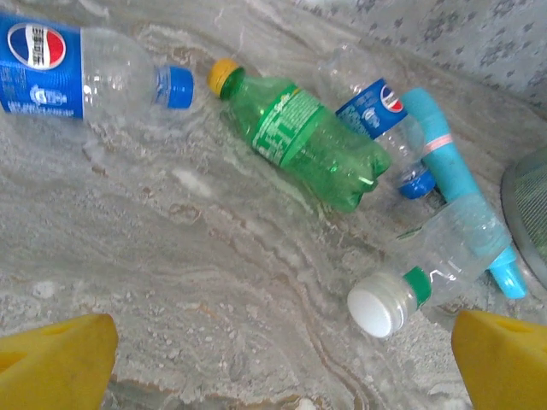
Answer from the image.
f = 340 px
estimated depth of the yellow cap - 27cm
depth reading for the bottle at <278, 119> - 25cm
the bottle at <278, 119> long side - 16cm
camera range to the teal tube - 34cm
